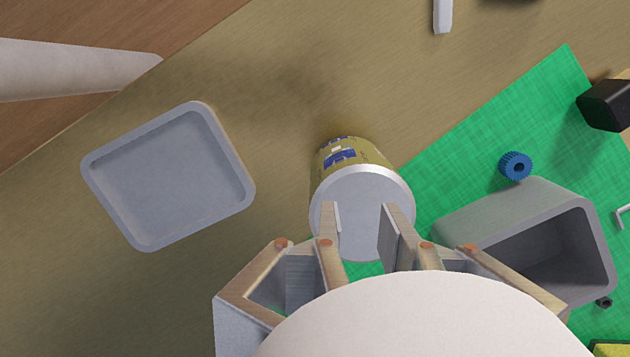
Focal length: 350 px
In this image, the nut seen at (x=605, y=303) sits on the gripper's right.
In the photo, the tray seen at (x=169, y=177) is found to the left of the gripper.
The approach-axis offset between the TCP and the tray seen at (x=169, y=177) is 177 millimetres.
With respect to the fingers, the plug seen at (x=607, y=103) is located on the right.
